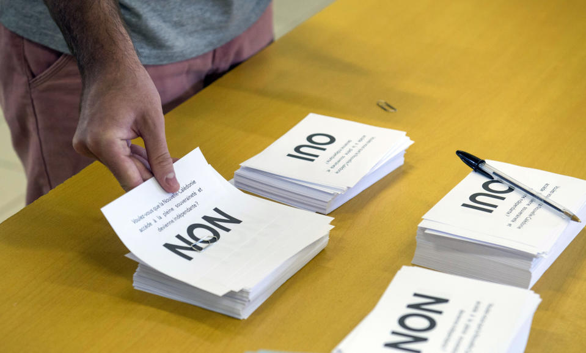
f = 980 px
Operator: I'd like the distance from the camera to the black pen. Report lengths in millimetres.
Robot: 770
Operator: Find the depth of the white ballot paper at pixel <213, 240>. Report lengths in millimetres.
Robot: 734
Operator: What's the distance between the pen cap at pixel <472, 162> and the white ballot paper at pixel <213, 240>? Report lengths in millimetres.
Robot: 223
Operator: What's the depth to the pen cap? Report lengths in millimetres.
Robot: 796
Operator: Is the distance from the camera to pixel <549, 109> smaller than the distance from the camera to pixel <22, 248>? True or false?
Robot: False.
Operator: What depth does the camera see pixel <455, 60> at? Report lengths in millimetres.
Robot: 1055
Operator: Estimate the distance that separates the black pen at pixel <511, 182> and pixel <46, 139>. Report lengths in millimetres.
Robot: 524
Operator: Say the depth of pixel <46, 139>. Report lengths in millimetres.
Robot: 1054
